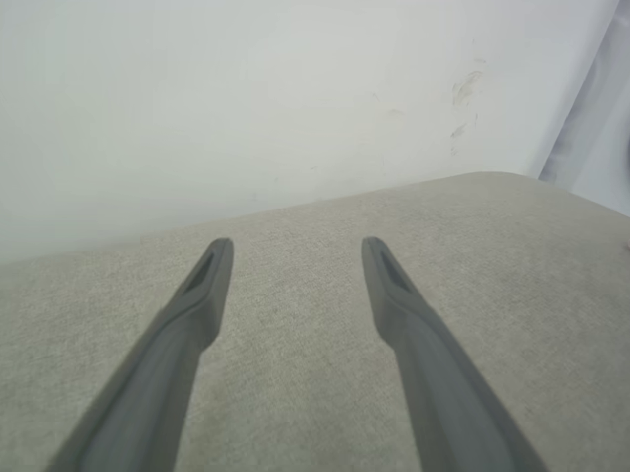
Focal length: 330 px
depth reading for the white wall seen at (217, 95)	42cm
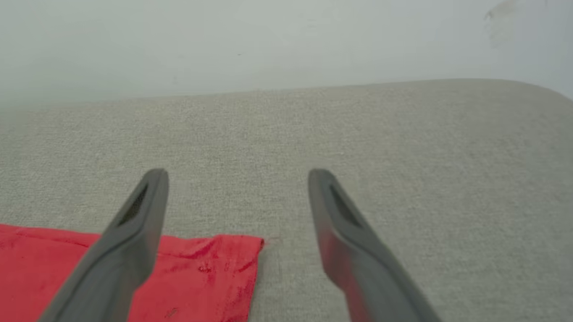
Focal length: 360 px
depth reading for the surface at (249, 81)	56cm
